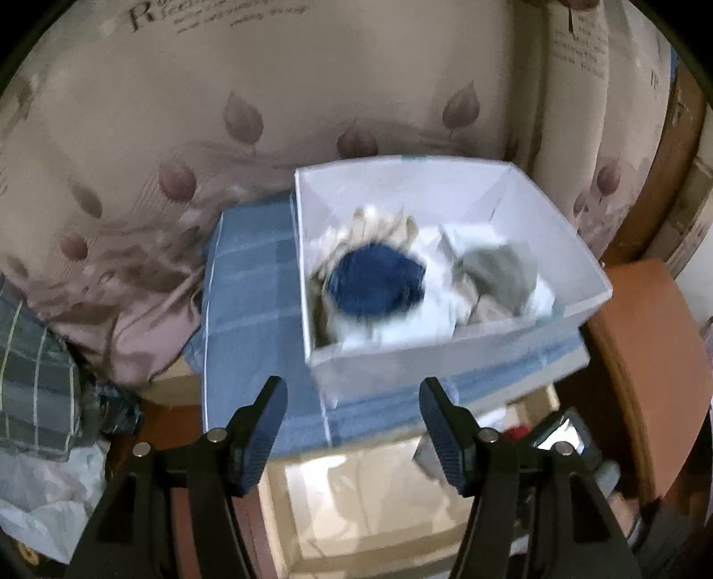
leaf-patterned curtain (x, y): column 223, row 111
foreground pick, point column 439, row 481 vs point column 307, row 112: Point column 307, row 112
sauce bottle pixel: Not in this picture
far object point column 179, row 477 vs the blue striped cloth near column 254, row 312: The blue striped cloth near column 254, row 312
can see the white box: Yes
